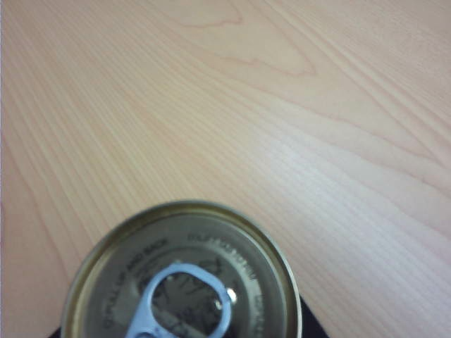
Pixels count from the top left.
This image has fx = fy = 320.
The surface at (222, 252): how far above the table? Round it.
0.07 meters
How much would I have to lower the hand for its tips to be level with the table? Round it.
0.06 meters
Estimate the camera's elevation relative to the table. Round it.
0.16 meters
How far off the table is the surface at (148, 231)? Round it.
0.07 meters
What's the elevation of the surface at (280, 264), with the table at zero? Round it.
0.07 meters
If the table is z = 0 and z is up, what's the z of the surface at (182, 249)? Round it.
0.07 meters
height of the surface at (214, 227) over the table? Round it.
0.07 meters
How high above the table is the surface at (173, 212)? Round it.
0.07 meters
